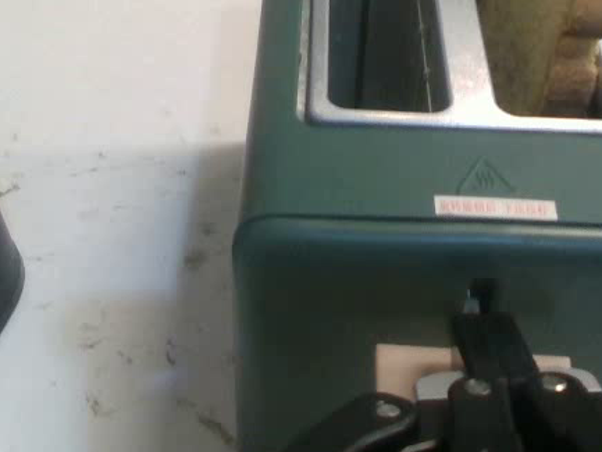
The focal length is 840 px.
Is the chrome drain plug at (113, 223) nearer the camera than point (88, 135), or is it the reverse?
can't see any chrome drain plug
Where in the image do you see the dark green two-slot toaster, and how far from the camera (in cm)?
(484, 237), 19.6 centimeters
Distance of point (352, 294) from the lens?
20.7 centimeters
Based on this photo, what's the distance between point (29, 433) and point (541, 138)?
22.8 centimeters
